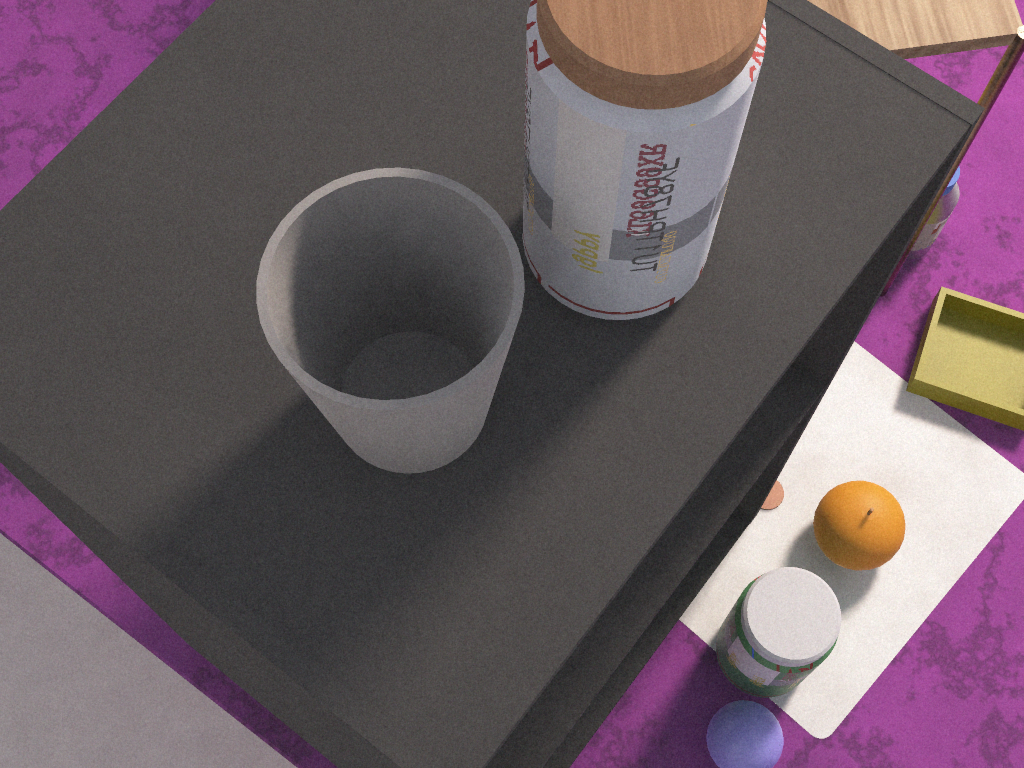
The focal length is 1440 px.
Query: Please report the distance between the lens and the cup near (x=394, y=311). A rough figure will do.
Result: The cup near (x=394, y=311) sits 485 mm from the camera.
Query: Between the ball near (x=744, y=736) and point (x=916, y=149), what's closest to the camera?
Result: The ball near (x=744, y=736) and point (x=916, y=149) differ in depth, and the closer of them is point (x=916, y=149).
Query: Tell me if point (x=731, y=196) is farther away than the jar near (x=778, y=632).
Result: no
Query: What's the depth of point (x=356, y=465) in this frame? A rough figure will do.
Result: From the lens, point (x=356, y=465) is about 484 mm away.
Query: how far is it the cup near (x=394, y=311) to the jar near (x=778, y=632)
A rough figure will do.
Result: The 3D distance between the cup near (x=394, y=311) and the jar near (x=778, y=632) comes to 477 mm.
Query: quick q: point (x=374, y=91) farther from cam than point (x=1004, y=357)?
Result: no
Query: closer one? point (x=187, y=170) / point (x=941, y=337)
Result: When point (x=187, y=170) and point (x=941, y=337) are compared by distance to the camera, the closer is point (x=187, y=170).
